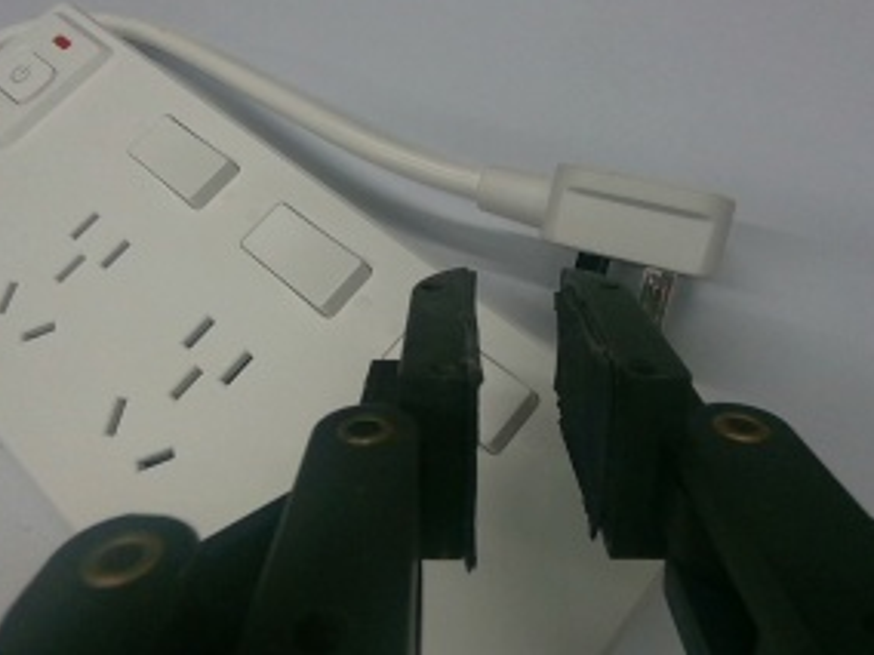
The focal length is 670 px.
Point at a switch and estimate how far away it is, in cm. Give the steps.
Position in the image: (296, 250)
Edges: (287, 281), (326, 234)
Span in the image = √((326 - 287)² + (281 - 234)²) = 61 px
Actual span ≈ 1.3 cm
Depth = focal length × actual span / span in the image = 670 × 1.3 / 61 = 14.3 cm
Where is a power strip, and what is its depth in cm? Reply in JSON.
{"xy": [143, 287], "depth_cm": 14.8}
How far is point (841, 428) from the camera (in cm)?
13.7
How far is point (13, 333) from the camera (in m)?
0.15
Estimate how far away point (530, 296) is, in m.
0.16
